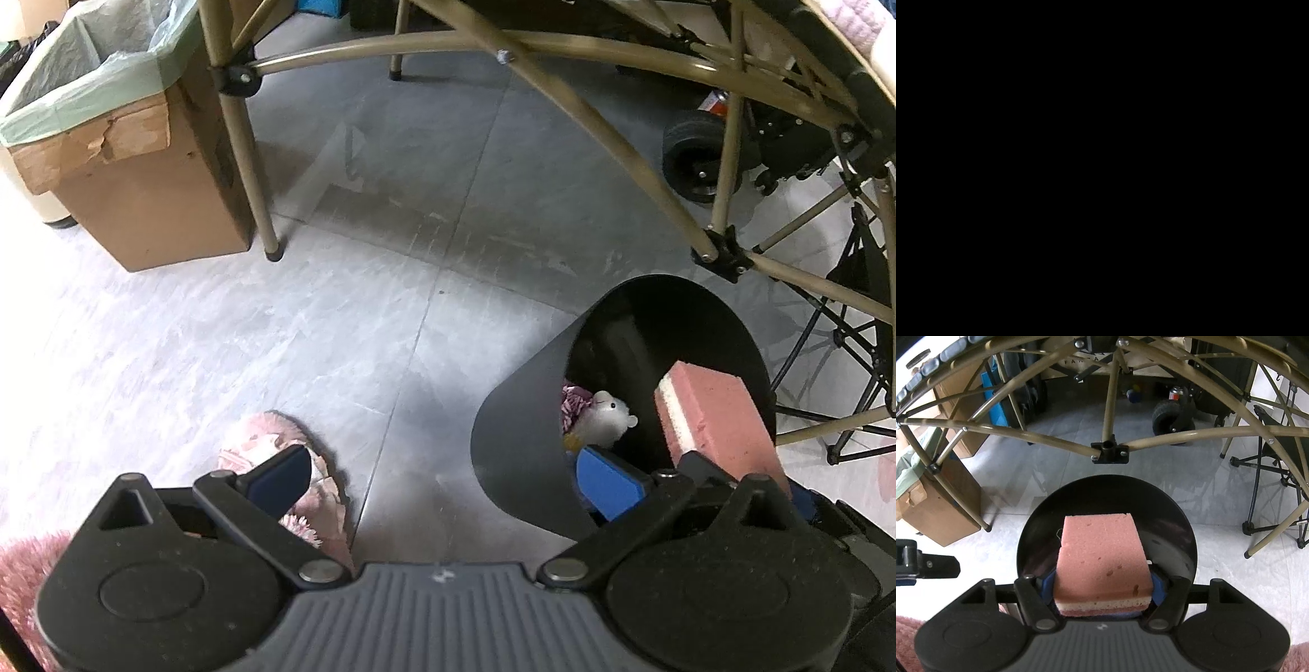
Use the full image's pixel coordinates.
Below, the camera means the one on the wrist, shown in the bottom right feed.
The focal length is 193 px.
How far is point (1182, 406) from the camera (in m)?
0.543
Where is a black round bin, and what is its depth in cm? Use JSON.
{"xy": [1175, 517], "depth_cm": 24.6}
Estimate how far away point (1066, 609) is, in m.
0.109
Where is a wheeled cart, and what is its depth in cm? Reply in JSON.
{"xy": [1175, 416], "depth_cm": 57.8}
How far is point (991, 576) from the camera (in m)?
0.484
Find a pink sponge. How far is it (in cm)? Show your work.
Pixel: (1101, 558)
Edge pixels: (1056, 566), (1147, 563)
Apparent size = sqrt((1147 - 1056)^2 + (566 - 563)^2) = 91 px
True size ≈ 6.3 cm
Distance = focal length * true size / apparent size = 193 * 6.3 / 91 = 13.4 cm
